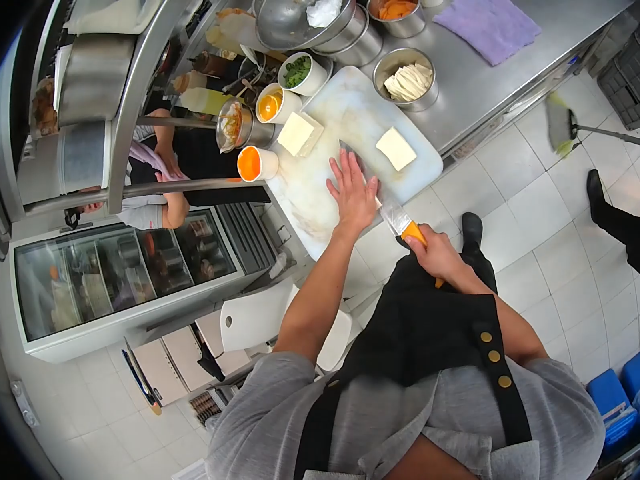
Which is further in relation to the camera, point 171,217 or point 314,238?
point 171,217

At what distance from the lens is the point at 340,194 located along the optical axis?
0.526 m

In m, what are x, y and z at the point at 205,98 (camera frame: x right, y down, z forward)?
(-0.331, -0.389, 0.557)

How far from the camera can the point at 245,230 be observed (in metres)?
1.612

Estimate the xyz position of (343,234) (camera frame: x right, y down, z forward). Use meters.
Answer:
(0.045, -0.011, 0.486)

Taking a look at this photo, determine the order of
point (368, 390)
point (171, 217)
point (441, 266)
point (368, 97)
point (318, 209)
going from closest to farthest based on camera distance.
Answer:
point (368, 390)
point (441, 266)
point (368, 97)
point (318, 209)
point (171, 217)

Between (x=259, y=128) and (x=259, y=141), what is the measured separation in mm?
41

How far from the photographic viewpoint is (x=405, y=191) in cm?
46.4

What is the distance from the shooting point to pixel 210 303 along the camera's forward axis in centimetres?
178.1

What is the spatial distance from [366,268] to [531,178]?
3.733ft

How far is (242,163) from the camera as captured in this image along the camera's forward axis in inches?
24.86

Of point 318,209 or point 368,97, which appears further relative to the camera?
point 318,209

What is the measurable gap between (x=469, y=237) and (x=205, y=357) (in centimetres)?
146.7

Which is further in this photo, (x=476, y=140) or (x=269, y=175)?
(x=476, y=140)

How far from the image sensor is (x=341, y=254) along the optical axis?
17.89 inches

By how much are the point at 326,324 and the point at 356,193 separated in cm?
26.0

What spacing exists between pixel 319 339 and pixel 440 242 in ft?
0.886

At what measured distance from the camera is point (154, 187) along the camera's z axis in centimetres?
64.5

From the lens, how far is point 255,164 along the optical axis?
664 millimetres

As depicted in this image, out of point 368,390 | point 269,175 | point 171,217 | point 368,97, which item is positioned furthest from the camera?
point 171,217

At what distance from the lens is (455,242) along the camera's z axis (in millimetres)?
1164

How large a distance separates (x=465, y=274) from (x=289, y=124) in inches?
19.53

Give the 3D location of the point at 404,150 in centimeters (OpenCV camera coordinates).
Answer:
(16.3, -17.4, 43.9)
